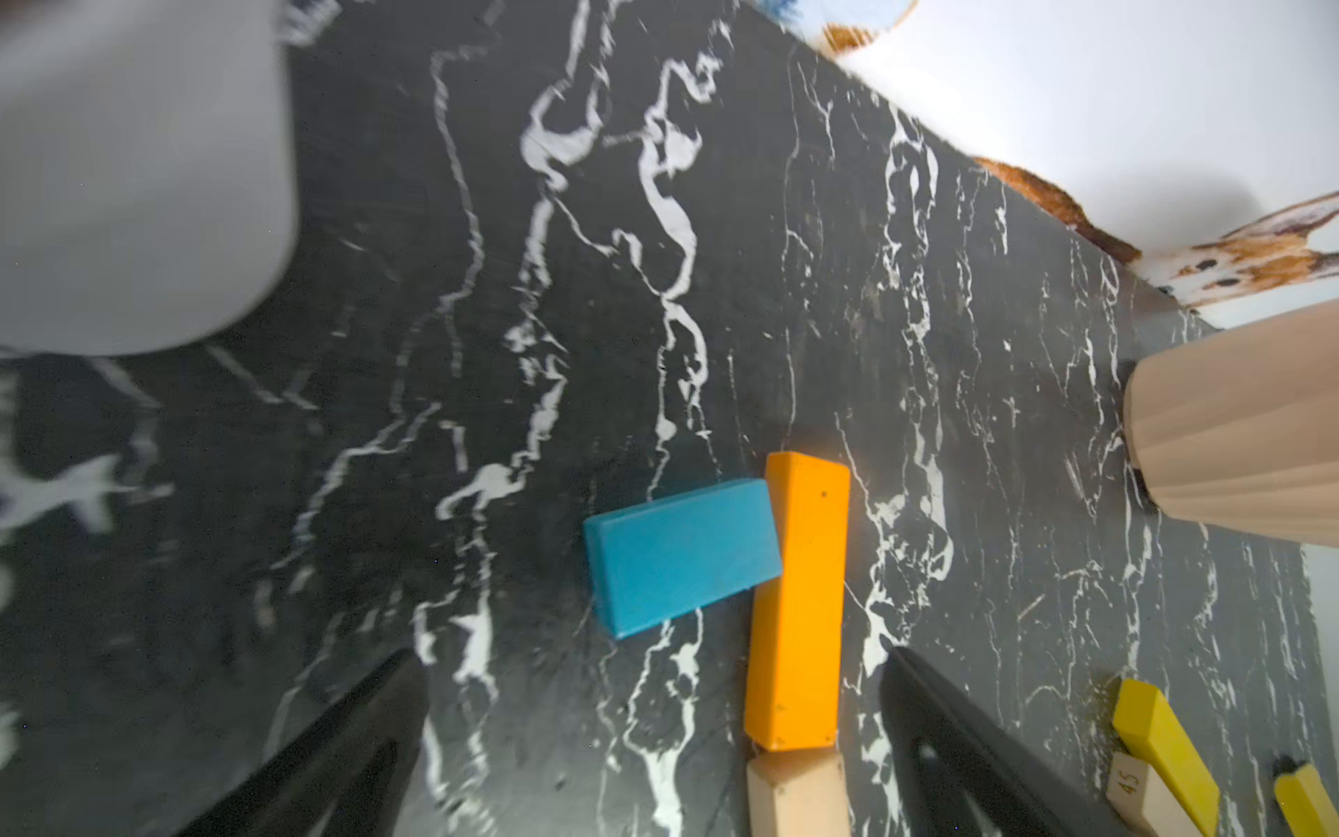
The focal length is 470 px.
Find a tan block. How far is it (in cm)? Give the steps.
Pixel: (797, 780)
Opposite edges: (749, 798), (846, 792)
Size in the image = √((846 - 749)² + (798 - 792)²) = 97 px
True size ≈ 3.2 cm
Depth = focal length × true size / size in the image = 470 × 3.2 / 97 = 15.5 cm
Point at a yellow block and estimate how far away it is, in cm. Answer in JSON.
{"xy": [797, 602], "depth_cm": 15.5}
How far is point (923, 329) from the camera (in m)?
0.225
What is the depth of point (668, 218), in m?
0.167
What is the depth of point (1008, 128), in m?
0.282
